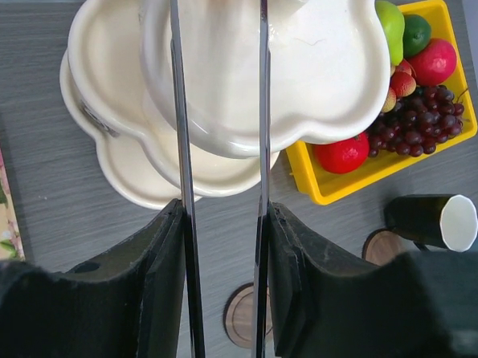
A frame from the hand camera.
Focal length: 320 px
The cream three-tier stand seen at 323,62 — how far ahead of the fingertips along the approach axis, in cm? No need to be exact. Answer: 11 cm
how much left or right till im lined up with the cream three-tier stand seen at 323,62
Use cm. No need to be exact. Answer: right 6 cm
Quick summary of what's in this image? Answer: A wrist or gripper camera looks down past two dark fingers at a grey wood-look surface with a white tiered stand, a yellow container of fruit, a black cup and round brown coasters.
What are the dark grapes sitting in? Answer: They're in the yellow container, along with other fruit.
